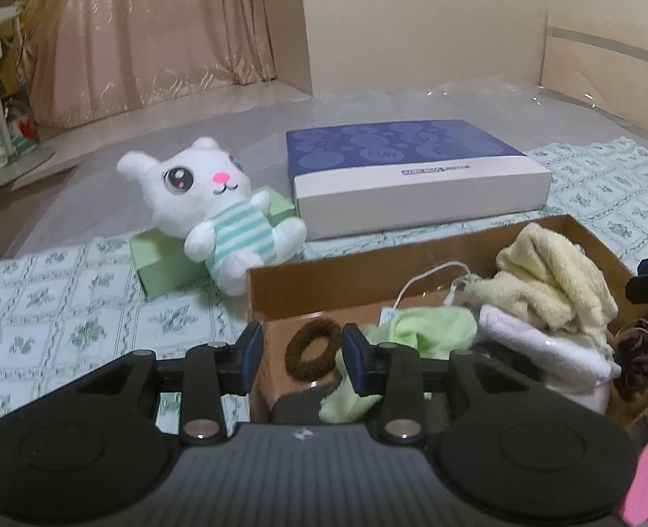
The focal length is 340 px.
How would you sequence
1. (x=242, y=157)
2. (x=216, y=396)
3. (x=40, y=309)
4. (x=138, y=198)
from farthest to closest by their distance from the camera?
(x=242, y=157) > (x=138, y=198) > (x=40, y=309) > (x=216, y=396)

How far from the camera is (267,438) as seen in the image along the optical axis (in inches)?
2.35

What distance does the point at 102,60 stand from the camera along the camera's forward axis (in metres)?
1.282

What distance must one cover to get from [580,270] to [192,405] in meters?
0.278

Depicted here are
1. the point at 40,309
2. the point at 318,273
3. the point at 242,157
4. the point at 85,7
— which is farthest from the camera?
the point at 85,7

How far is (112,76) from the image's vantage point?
53.29 inches

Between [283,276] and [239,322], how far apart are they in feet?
0.234

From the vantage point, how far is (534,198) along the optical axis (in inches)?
16.20

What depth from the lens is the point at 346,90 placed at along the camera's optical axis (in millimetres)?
1106

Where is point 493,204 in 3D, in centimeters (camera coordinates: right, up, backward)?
(22.4, 7.4, -40.7)

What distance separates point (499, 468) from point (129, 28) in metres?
1.993

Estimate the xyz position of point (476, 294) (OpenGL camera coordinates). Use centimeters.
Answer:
(12.4, -2.6, -25.7)

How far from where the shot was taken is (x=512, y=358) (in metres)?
0.231

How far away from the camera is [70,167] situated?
907 millimetres

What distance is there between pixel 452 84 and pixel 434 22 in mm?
262

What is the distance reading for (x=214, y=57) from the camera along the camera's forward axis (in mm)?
1507

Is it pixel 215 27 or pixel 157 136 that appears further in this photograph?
pixel 215 27

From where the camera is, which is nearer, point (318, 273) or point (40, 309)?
point (318, 273)

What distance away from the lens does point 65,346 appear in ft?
0.890

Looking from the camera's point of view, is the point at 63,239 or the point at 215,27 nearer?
the point at 63,239

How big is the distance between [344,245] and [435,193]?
12.6cm

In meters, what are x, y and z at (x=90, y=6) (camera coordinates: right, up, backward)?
(-1.199, 1.330, -1.078)

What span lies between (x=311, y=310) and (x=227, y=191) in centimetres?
13.4
